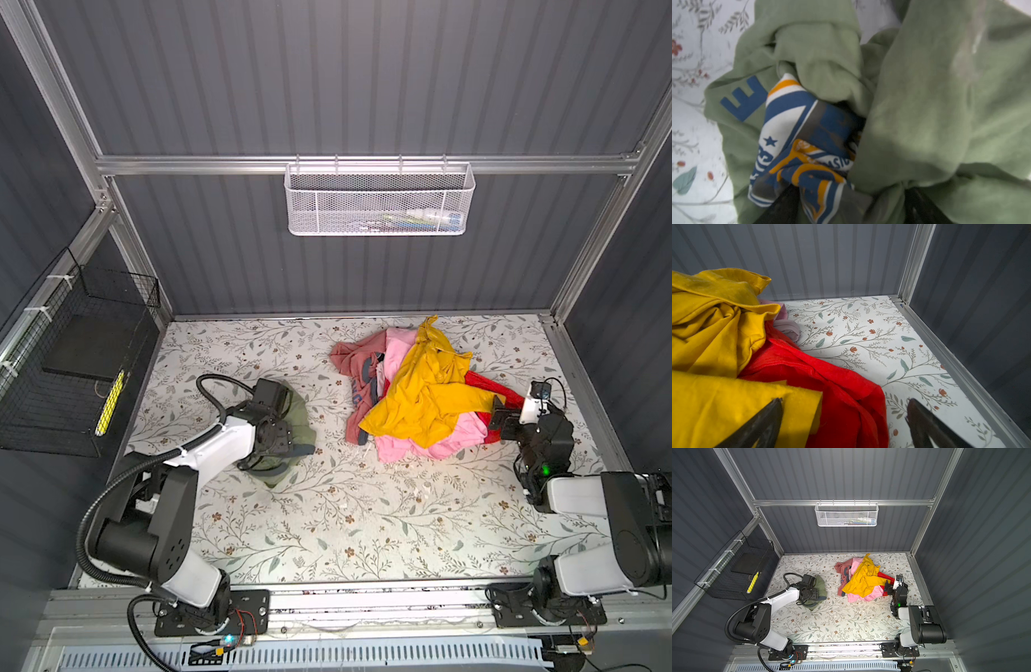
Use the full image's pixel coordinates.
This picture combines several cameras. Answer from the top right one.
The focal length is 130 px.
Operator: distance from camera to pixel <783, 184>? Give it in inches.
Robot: 3.0
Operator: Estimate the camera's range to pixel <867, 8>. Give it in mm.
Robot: 114
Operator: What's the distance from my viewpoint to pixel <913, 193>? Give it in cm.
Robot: 7.9
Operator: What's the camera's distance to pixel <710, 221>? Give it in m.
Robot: 0.129
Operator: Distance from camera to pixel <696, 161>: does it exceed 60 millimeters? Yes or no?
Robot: Yes
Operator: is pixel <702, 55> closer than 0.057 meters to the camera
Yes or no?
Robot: No
